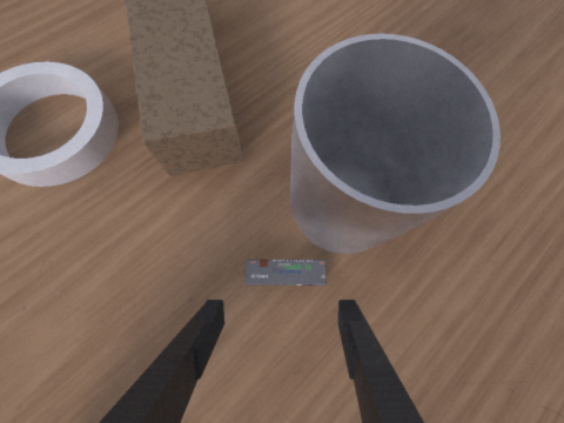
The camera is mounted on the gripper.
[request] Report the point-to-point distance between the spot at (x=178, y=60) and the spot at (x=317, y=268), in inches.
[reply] 7
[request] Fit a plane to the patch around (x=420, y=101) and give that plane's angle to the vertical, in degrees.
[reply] 1
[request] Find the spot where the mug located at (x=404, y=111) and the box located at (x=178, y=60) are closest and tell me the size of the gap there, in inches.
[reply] 2
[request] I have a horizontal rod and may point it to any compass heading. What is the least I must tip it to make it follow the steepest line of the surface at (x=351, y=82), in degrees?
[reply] 89
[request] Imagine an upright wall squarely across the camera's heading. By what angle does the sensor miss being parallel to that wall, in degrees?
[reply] 72
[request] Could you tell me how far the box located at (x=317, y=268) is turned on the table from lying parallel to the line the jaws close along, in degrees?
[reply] 0
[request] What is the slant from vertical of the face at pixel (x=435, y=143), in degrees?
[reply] 1
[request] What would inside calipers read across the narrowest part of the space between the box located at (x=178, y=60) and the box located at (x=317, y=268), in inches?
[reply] 3
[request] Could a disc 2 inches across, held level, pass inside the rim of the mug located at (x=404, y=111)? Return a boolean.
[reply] true
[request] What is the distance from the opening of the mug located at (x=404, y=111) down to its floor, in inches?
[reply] 5
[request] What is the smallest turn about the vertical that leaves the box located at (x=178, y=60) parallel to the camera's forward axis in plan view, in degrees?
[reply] 17
